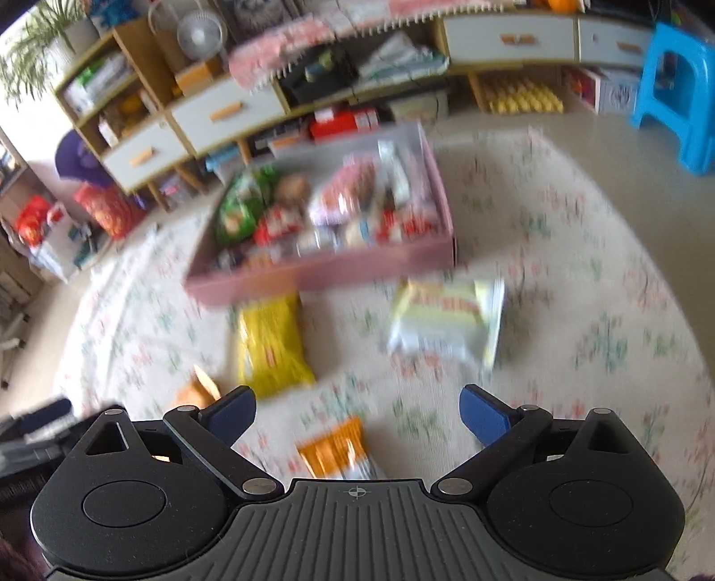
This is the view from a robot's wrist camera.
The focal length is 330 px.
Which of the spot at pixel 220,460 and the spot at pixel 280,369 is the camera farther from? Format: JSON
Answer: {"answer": "spot at pixel 280,369"}
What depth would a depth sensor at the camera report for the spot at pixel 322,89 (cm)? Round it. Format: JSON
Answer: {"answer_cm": 85}
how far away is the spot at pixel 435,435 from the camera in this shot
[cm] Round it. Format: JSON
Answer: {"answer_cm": 20}
